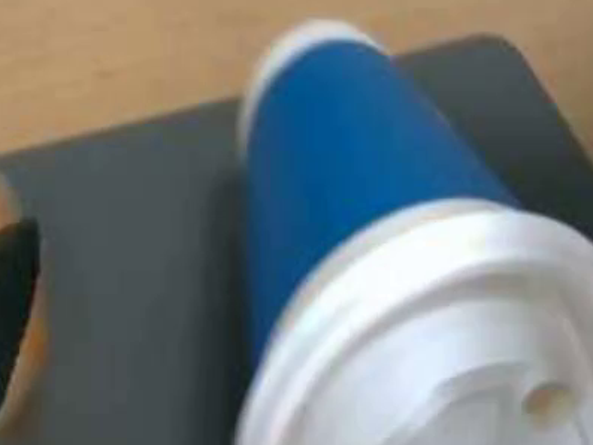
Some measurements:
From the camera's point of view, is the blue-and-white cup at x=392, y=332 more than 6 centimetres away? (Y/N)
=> Y.
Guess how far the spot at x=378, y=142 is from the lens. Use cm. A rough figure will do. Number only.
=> 17
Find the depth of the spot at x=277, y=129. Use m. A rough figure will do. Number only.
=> 0.21
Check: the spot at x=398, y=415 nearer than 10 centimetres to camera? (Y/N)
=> N.
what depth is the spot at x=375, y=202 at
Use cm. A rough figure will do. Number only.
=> 16
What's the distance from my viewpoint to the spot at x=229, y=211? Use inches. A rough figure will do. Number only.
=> 11
